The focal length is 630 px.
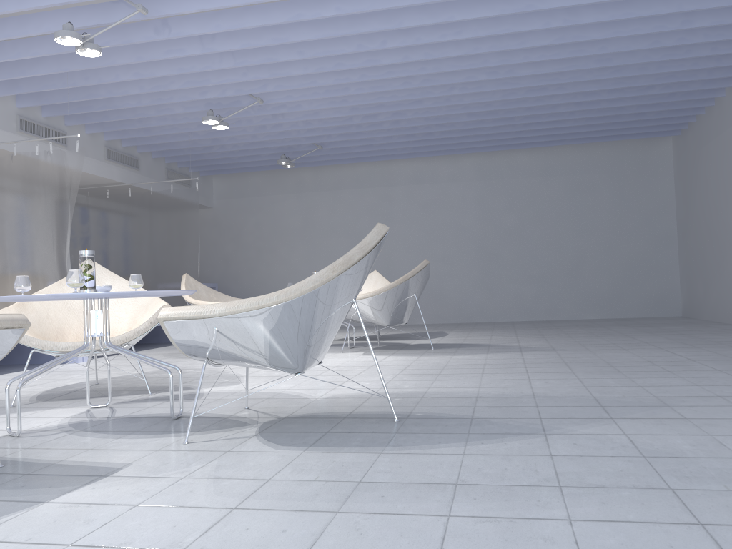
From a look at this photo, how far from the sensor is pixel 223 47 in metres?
5.00

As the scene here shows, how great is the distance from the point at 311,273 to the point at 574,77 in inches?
205

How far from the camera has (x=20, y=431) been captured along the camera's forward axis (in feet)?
7.82

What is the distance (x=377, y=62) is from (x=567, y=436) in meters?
4.17

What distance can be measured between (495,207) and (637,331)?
350 centimetres

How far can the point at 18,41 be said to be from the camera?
16.4 feet

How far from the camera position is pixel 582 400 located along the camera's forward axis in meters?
2.68

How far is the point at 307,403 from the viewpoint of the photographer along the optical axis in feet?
9.47

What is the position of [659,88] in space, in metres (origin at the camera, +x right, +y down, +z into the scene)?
(3.06, -1.93, 6.61)

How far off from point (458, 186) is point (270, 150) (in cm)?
288

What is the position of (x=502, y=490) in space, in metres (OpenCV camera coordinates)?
(0.33, 0.52, 1.53)

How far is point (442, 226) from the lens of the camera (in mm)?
9606

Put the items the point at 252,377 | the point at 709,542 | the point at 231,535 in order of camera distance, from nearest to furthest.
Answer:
the point at 709,542
the point at 231,535
the point at 252,377

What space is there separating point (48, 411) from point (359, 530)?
7.26 feet

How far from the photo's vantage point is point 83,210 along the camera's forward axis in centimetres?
800

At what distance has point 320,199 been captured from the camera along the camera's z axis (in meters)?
10.0

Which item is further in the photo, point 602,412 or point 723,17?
point 723,17

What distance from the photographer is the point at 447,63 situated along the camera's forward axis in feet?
18.6

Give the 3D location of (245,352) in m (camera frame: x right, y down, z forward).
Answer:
(-0.41, 0.27, 2.18)

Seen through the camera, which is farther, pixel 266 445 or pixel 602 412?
pixel 602 412

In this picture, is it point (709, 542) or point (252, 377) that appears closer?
point (709, 542)

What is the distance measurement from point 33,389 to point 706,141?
7.40m

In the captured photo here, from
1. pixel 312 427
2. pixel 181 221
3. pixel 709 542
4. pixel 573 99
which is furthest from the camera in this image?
pixel 181 221
